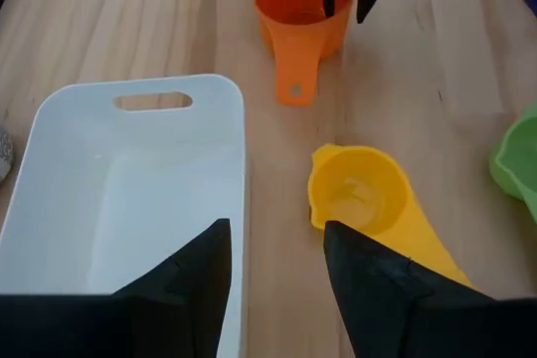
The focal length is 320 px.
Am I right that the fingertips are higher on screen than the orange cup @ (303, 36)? No.
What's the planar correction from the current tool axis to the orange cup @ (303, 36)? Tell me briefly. About 1.0 inches right and 3.0 inches up.
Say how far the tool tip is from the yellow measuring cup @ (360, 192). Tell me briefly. Something like 5.5 inches.
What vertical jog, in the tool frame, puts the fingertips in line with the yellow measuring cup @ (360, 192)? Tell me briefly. Shift 1.2 inches down.
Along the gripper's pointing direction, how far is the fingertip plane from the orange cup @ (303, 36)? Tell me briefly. Still 6.6 inches.
